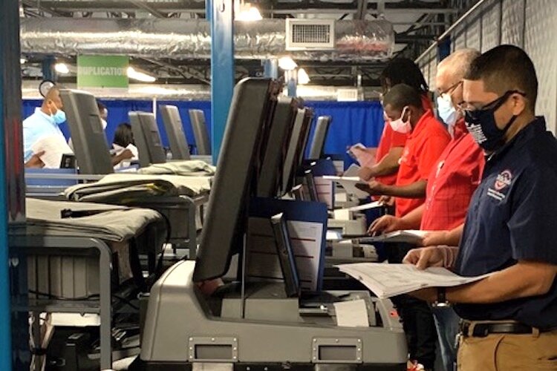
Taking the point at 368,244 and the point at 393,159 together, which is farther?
the point at 393,159

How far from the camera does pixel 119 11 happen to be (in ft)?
34.9

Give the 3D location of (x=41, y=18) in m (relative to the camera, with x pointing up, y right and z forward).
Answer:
(2.05, -2.92, 9.01)

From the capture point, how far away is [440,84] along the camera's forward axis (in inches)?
117

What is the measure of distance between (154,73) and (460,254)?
55.1ft

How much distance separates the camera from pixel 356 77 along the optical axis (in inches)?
687

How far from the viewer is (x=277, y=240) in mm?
1557

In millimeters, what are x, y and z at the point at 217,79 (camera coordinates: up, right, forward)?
(693, -394, 4762)

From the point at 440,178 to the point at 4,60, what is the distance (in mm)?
1719

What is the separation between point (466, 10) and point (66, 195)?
277 inches

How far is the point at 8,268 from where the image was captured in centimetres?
167

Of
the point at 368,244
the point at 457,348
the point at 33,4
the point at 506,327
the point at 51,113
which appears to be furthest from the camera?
the point at 33,4

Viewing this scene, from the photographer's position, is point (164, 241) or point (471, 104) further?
point (164, 241)

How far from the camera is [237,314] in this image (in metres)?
1.52

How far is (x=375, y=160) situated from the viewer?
18.6ft

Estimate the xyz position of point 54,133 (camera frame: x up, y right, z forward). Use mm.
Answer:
(404, -1755, 5738)

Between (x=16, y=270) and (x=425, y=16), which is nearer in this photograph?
(x=16, y=270)

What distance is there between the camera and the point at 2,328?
1691mm

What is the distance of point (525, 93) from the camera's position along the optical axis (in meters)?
1.97

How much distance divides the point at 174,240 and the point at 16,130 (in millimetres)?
1030

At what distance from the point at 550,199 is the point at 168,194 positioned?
1.33 m

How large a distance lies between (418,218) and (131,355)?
195 cm

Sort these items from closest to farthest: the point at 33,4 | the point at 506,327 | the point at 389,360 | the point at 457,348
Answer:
the point at 389,360 → the point at 506,327 → the point at 457,348 → the point at 33,4
